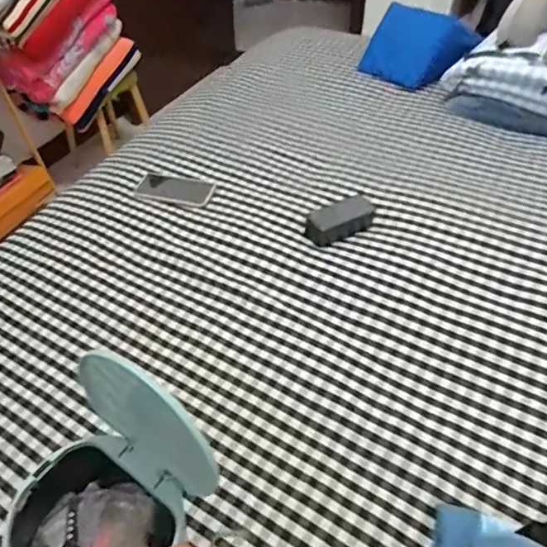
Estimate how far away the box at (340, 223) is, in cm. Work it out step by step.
Edge pixels: (305, 234), (374, 207)
True size parallel to the image plane ≈ 14.2 cm
Size in pixels = √((374 - 305)² + (234 - 207)²) = 74 px
Focal length ≈ 500 px
Depth = focal length × true size / size in pixels = 500 × 14.2 / 74 = 95.9 cm
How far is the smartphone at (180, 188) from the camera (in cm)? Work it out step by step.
Edge pixels: (138, 184), (211, 196)
True size parallel to the image plane ≈ 16.0 cm
Size in pixels = √((211 - 138)² + (196 - 184)²) = 74 px
Depth = focal length × true size / size in pixels = 500 × 16.0 / 74 = 108.1 cm
